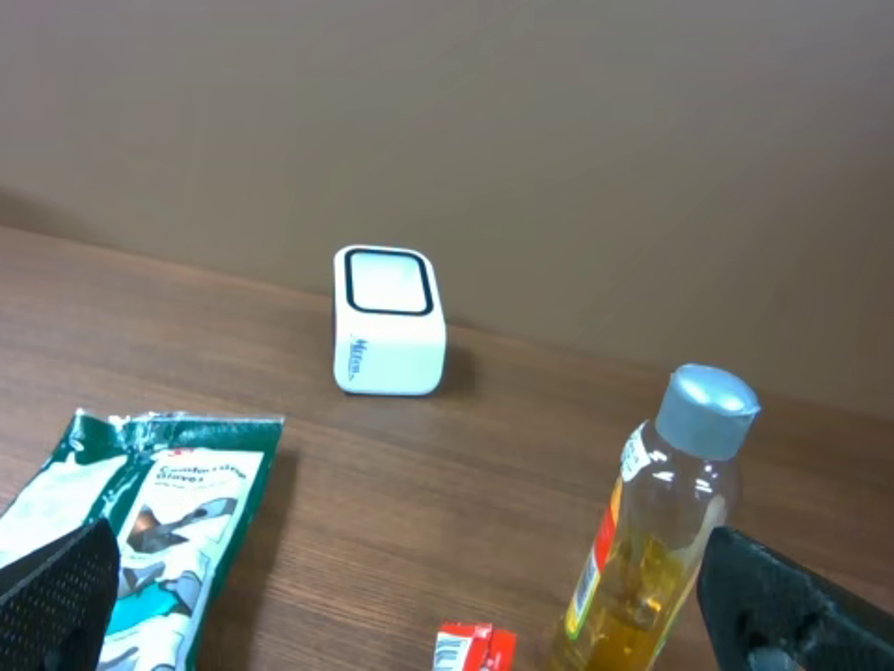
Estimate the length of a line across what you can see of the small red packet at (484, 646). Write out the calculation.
True size ≈ 3.3 cm
Edges: (436, 646), (514, 646)
Apparent size = 514 - 436 = 78 px
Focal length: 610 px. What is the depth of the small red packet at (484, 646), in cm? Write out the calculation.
Depth = focal length * true size / apparent size = 610 * 3.3 / 78 = 25.8 cm
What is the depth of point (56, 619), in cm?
7.9
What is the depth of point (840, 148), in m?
0.494
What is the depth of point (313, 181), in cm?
61.5
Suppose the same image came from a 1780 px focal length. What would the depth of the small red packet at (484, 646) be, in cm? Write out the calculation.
Depth = focal length * true size / apparent size = 1780 * 3.3 / 78 = 75.3 cm
